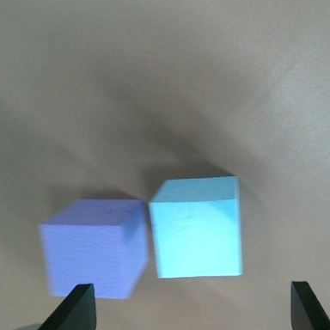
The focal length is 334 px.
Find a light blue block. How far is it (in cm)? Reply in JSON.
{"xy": [197, 226], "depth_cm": 23.4}
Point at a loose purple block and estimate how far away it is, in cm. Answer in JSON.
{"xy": [95, 247], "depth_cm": 24.4}
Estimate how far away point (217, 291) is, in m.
0.305
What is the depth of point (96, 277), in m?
0.249
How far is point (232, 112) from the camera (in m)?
0.265
